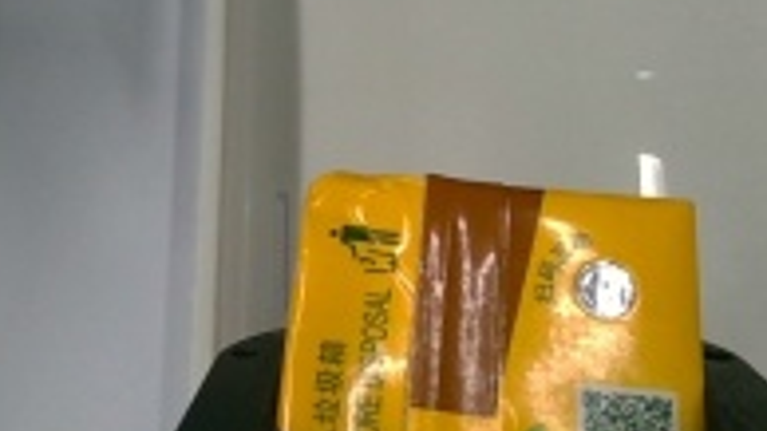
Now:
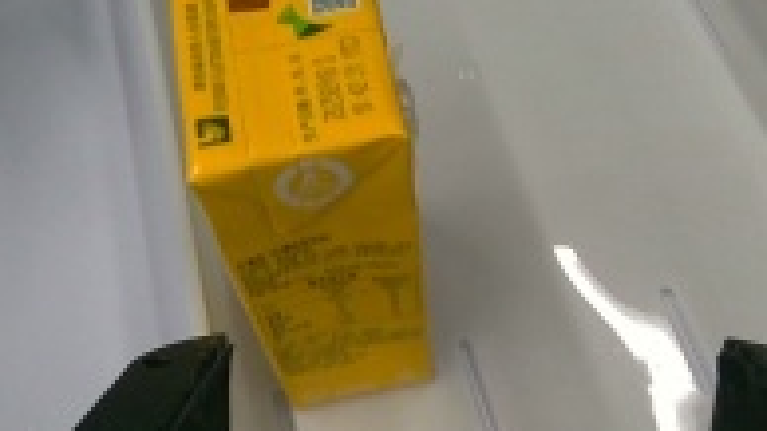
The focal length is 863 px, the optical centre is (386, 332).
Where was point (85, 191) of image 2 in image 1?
[98, 294]
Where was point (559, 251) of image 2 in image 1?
out of view
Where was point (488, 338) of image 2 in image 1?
out of view
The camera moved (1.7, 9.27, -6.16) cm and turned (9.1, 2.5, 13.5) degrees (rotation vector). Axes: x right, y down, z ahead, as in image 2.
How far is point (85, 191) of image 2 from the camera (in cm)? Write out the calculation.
In image 1: (98, 294)
Lens distortion: small
Corrected for the turn = (98, 294) rotated by (-9.1, -2.5, -13.5) degrees = (67, 506)
Shift in y = 506 - 191 = 315 px
Pixels from centre = 506 - 332 = 174 px
Depth = (focal length * move down - pixels from centre * move ahead) / shift = (863 * 9.27 - 174 * (-6.16)) / 315 = (8000.01 - (-1071.84)) / 315 = 9071.85 / 315 = 28.8 cm
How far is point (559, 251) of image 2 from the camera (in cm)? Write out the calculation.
In image 1: out of view, so can't triangulate
Estimated depth: about 26.8 cm
